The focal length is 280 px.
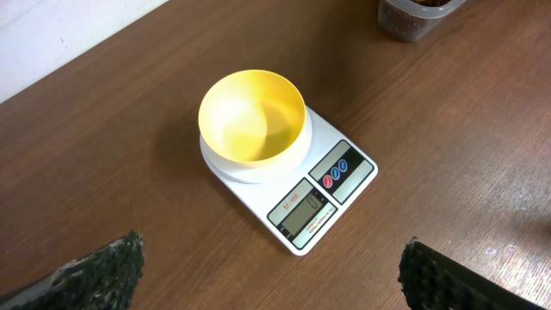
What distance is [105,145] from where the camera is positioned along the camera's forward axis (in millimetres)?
395

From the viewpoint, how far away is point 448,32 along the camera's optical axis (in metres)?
0.464

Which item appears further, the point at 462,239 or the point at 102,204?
the point at 102,204

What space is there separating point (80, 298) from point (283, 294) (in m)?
0.279

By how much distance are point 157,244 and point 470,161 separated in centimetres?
41.7

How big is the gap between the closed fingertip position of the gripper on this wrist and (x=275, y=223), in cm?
23.3

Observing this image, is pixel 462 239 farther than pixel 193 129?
No

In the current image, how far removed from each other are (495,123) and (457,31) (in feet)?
0.584

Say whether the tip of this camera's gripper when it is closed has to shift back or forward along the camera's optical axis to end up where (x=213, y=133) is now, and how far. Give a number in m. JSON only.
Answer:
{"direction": "forward", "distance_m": 0.231}

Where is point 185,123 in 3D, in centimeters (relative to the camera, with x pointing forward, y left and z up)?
(40.6, 13.2, 4.6)

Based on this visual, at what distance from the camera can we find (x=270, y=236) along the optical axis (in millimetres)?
338

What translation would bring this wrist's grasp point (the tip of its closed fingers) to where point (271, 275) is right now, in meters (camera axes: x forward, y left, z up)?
(0.224, 0.004, -0.104)

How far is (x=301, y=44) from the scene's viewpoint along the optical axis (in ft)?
1.518

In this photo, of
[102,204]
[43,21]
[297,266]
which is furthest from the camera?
[43,21]

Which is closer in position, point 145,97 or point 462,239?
point 462,239

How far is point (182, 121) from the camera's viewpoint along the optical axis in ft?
1.336

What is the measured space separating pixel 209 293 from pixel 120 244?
265mm

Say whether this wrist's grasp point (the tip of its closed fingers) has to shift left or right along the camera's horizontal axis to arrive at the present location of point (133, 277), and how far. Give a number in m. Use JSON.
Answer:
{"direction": "left", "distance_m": 0.045}

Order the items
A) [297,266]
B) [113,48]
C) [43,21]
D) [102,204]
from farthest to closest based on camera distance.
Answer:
[113,48] → [43,21] → [102,204] → [297,266]

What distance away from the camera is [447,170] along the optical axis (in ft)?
1.202

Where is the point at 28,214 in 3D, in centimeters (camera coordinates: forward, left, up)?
(35.7, 31.9, -7.6)

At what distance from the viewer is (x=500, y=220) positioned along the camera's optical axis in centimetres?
33.9

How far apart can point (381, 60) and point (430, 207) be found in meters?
0.238

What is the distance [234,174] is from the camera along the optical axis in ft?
1.093

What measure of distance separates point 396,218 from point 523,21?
0.426 meters

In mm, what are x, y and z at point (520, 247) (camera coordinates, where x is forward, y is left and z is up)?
(326, -288, -109)

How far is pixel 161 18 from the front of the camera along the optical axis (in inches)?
19.61
